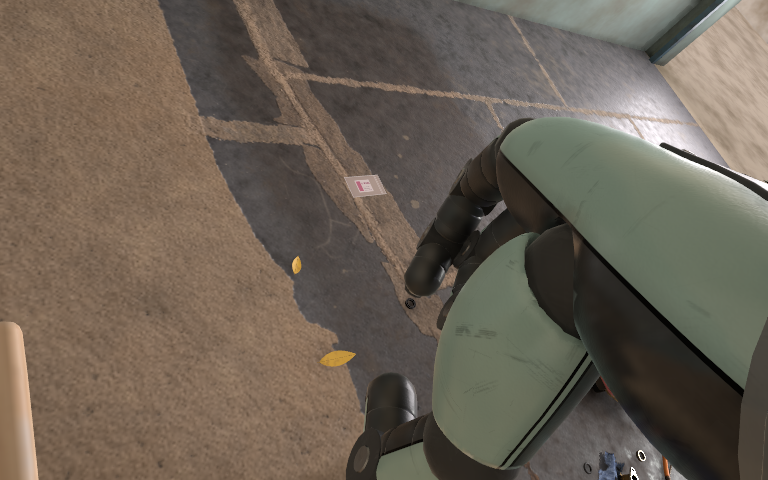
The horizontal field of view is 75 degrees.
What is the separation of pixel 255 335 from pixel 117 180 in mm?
470

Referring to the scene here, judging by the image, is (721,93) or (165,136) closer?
(165,136)

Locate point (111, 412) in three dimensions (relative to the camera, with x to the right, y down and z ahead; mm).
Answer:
(-491, 311, 907)

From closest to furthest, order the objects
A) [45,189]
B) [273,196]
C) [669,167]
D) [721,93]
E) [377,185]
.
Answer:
[669,167], [45,189], [273,196], [377,185], [721,93]

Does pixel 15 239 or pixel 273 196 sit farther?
pixel 273 196

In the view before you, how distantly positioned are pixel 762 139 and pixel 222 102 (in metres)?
4.210

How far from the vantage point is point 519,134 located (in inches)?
4.80

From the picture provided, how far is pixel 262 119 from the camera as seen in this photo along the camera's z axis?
1.447 metres

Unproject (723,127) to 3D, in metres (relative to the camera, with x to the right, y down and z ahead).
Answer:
(2.399, -0.795, 3.559)

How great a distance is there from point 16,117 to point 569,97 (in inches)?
90.86

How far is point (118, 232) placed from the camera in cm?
107.8

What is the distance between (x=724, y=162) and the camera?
3.190m

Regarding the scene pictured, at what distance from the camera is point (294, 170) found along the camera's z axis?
4.621 ft

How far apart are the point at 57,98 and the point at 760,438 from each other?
1413mm

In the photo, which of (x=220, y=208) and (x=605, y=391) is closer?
(x=220, y=208)

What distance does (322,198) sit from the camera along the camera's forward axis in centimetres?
140.7

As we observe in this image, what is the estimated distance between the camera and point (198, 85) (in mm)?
1394

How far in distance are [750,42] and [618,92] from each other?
4114 mm

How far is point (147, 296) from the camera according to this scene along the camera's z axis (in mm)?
1040

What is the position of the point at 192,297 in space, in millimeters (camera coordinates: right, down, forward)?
(-413, 124, 1085)

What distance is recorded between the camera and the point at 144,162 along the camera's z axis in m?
1.193

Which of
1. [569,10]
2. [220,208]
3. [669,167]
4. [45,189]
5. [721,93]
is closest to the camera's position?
[669,167]

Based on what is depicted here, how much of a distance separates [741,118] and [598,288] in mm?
4800
